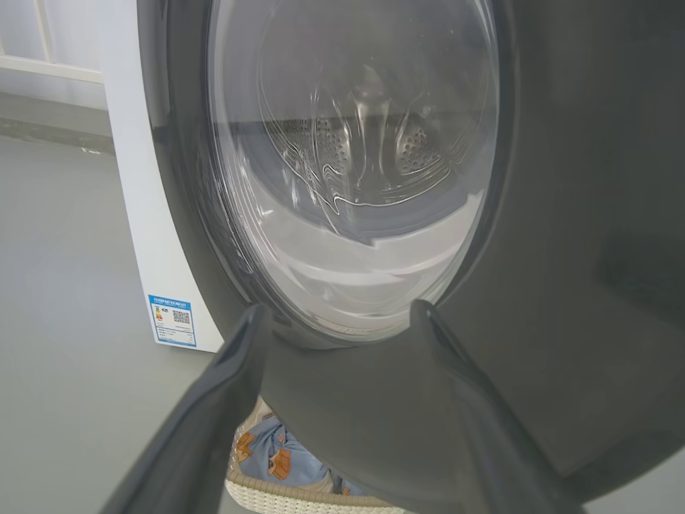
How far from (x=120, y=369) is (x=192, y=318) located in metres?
0.160

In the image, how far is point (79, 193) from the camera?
1.032 meters

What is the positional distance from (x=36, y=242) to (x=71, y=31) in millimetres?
790

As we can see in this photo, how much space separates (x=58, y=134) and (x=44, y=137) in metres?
0.052

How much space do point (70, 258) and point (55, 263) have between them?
1.28 inches

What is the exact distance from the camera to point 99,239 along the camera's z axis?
87.1 centimetres

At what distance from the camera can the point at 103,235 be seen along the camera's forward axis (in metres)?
0.888

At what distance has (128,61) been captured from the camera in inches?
14.89

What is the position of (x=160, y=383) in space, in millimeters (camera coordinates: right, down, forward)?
(-304, 212, 583)

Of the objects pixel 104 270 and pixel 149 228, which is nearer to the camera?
pixel 149 228

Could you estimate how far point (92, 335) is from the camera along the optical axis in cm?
63.9

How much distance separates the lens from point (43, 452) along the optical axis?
46.6 centimetres

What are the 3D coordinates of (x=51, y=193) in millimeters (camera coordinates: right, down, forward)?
(-828, -182, 1008)

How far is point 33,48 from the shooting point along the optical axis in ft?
3.866

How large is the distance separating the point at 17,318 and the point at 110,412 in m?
0.300

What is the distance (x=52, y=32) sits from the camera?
115.6 cm

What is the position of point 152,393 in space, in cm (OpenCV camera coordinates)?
(-30.9, 22.4, 56.6)

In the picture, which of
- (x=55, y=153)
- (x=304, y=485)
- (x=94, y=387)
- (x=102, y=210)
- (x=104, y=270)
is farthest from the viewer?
(x=55, y=153)

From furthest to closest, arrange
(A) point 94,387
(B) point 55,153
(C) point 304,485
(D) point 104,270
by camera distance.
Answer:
(B) point 55,153 → (D) point 104,270 → (A) point 94,387 → (C) point 304,485

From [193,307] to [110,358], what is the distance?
196 mm

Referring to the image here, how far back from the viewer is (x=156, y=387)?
22.66 inches

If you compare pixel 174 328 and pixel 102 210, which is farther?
pixel 102 210

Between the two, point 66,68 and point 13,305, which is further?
point 66,68
